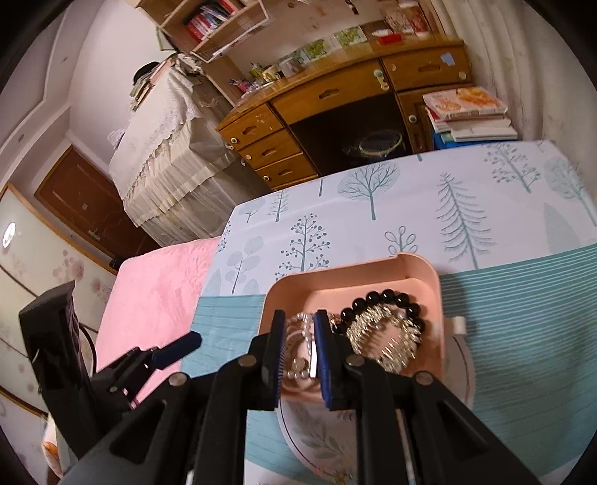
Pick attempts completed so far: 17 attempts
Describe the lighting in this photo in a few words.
Bright indoor lighting
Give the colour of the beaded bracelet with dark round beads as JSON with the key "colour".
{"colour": "black"}
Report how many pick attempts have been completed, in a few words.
17 attempts
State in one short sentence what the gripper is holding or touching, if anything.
The gripper's jaws are over the jewellery, but it isn't clear whether they are gripping any of it.
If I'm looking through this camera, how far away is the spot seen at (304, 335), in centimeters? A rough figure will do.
about 23 centimetres
